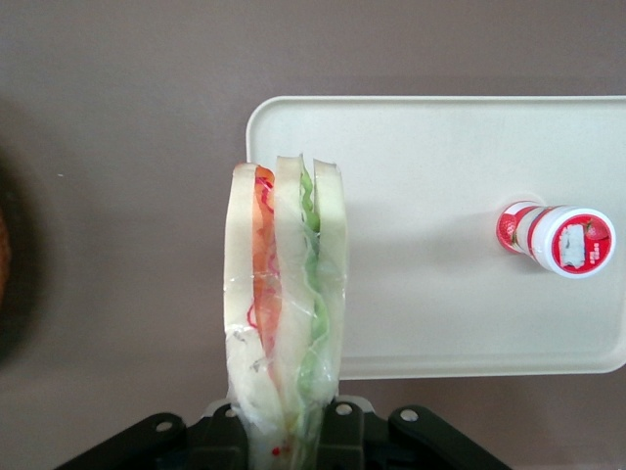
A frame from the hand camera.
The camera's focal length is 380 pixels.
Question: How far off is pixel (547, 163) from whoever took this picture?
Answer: 34.7 cm.

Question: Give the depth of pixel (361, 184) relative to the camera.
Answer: 34.6 cm.

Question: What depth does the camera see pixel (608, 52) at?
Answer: 33.4 cm.

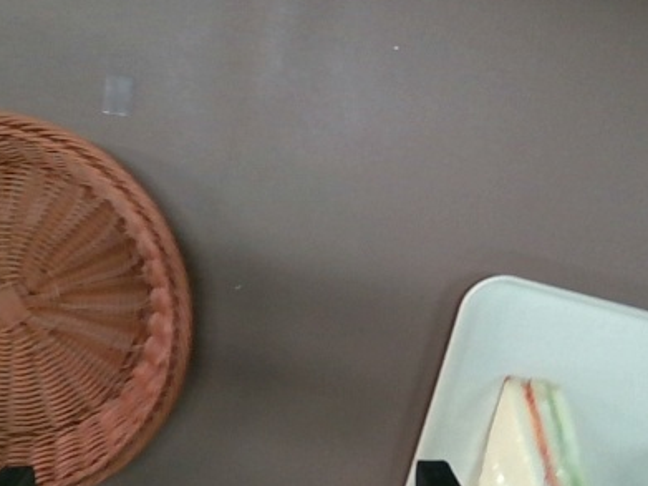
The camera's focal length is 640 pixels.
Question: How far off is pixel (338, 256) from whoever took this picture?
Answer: 51.3 cm.

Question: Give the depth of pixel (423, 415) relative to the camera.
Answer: 53.3 cm.

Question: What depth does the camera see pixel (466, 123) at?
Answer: 50.7 cm.

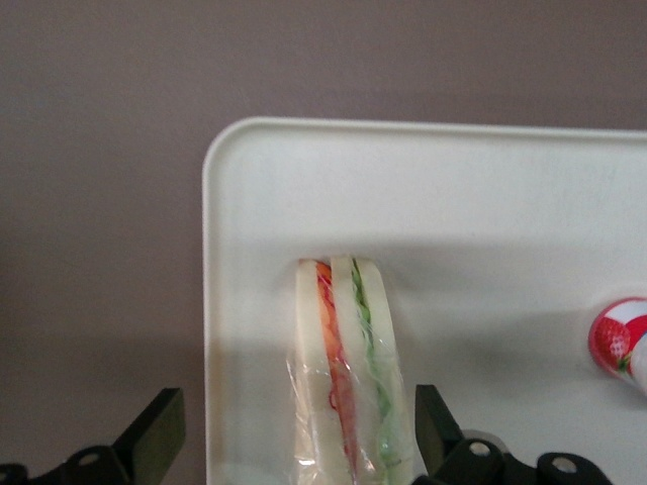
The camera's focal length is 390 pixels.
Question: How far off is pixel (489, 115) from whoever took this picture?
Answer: 21.8 cm.

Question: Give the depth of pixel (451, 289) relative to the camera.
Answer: 23.3 cm.

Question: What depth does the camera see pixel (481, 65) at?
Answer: 21.5 cm.

